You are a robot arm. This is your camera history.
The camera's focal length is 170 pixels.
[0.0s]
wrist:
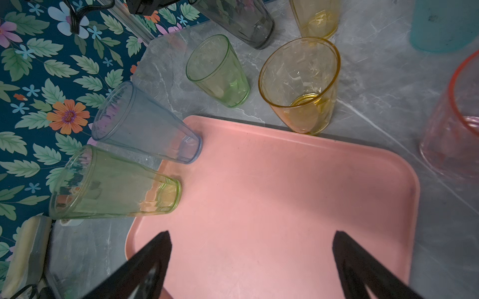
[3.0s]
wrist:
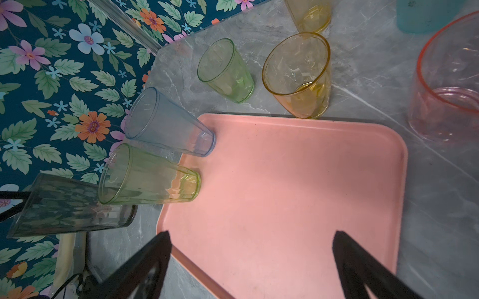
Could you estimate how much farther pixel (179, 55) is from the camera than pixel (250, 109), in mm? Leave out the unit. 245
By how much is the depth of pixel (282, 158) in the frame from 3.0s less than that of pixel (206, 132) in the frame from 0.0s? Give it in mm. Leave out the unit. 59
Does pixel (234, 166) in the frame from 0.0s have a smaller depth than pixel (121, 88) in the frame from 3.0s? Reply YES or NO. YES
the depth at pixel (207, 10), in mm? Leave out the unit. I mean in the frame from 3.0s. 526
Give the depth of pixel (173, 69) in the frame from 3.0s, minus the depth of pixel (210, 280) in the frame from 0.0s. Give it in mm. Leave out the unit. 344
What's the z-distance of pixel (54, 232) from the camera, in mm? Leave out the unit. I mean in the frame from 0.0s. 466
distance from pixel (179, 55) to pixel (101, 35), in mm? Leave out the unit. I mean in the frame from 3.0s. 298
